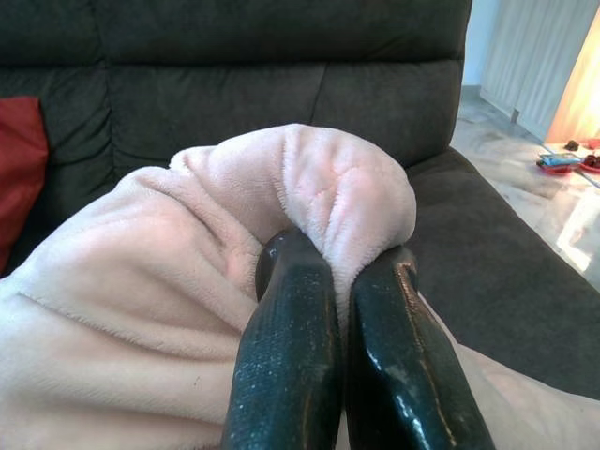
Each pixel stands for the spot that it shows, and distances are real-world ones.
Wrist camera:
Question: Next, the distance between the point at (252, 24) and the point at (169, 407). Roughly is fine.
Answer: 68 cm.

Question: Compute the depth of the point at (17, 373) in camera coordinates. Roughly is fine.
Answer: 8 cm.

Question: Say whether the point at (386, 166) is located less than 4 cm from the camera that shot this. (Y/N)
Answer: N.

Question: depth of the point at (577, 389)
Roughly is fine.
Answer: 36 cm.

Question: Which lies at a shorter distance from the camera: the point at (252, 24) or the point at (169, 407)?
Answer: The point at (169, 407).

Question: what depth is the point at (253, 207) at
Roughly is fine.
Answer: 11 cm.

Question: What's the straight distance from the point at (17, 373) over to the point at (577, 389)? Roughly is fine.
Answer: 44 cm.

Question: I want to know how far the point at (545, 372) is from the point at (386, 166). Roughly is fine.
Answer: 39 cm.

